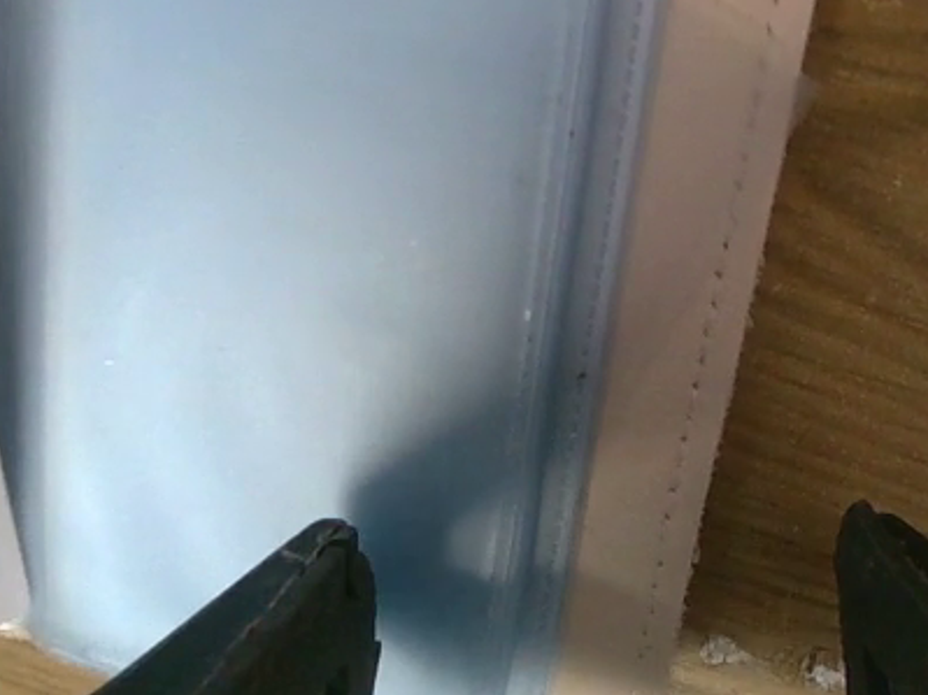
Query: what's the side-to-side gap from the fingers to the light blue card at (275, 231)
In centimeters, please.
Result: left: 3.5
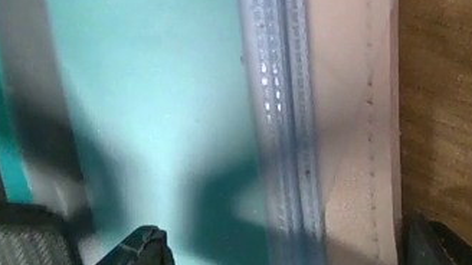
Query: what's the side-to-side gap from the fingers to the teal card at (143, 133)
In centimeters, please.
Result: left: 2.6
